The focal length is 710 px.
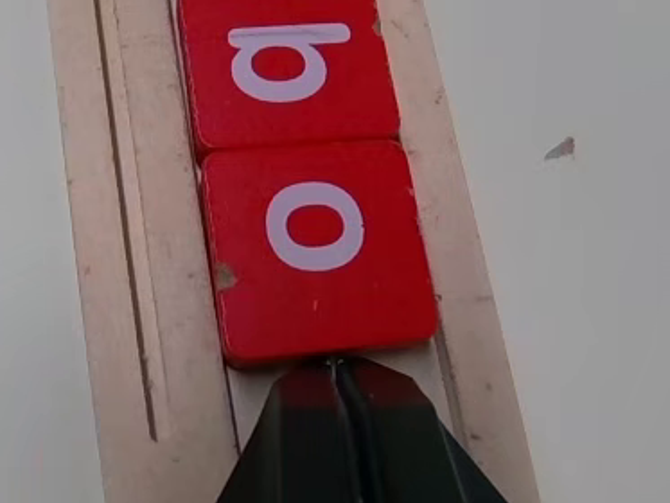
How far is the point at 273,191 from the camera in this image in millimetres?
99

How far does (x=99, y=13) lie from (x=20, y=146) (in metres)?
0.02

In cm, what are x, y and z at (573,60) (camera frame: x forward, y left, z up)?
(13.3, -4.2, 3.3)

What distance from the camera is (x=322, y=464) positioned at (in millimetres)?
69

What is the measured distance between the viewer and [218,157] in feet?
0.32

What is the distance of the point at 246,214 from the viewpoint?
3.81 inches

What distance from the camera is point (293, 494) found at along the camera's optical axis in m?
0.07

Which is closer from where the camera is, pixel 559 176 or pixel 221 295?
pixel 221 295

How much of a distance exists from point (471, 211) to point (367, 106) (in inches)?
0.93

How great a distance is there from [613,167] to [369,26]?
0.05 m

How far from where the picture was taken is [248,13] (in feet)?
0.35

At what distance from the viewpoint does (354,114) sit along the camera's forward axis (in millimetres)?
105

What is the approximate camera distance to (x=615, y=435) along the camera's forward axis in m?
0.11

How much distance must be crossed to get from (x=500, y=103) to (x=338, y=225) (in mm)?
45

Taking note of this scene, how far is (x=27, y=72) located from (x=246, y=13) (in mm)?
38

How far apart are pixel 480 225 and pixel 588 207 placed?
2.0cm

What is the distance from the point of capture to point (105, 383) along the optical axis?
0.309 feet

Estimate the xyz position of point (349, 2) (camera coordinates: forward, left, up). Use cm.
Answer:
(11.1, -0.2, 3.7)

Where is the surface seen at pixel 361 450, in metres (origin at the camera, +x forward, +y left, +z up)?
(0.072, -0.003, -0.020)
